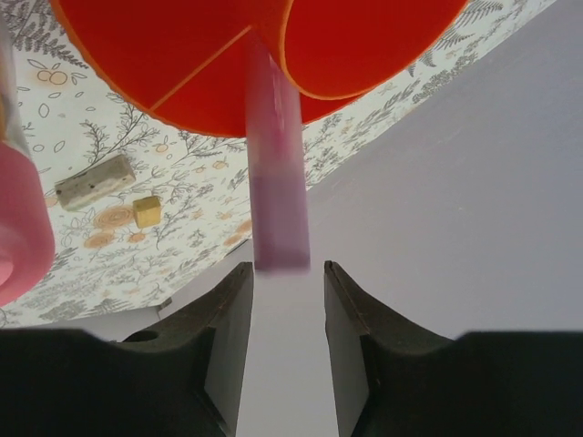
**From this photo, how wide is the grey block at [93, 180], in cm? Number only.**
2.4

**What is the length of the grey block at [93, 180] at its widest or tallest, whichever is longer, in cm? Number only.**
5.6

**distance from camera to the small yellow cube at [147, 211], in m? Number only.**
0.324

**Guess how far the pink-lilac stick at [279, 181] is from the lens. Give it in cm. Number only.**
13.9

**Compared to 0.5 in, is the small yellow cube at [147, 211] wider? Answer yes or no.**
yes

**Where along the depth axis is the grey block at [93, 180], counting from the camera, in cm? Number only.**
25.6

